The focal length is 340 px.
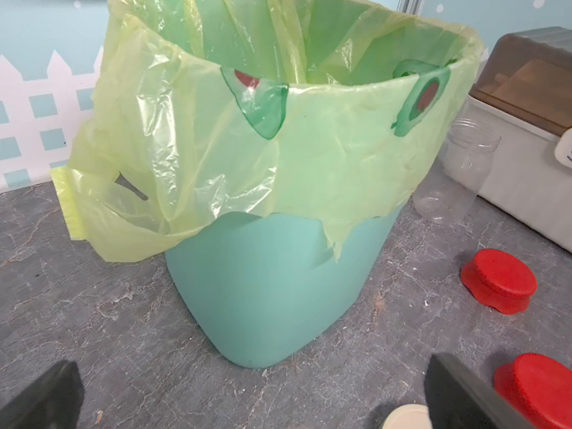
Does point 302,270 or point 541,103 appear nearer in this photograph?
point 302,270

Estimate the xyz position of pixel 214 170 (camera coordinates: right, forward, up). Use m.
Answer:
(-0.033, 0.150, 0.019)

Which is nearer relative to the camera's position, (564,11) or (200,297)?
(200,297)

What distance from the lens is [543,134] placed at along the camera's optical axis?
18.70 inches

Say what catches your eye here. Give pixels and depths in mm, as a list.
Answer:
- green liner [285,145]: 148 mm

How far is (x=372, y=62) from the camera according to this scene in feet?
0.99

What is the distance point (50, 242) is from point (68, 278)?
6.4 centimetres

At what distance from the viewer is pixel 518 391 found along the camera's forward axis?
326 millimetres

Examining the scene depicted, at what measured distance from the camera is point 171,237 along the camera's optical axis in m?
0.16

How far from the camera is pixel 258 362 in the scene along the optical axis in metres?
0.30

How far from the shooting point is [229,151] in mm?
147

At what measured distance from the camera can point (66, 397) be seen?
88 millimetres

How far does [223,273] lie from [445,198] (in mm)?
384

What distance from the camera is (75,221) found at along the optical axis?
202 mm

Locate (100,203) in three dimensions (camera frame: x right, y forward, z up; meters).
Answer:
(-0.104, 0.181, 0.006)

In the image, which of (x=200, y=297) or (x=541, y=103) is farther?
(x=541, y=103)

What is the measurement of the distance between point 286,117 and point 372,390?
275 millimetres

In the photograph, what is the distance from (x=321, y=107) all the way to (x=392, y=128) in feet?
0.17
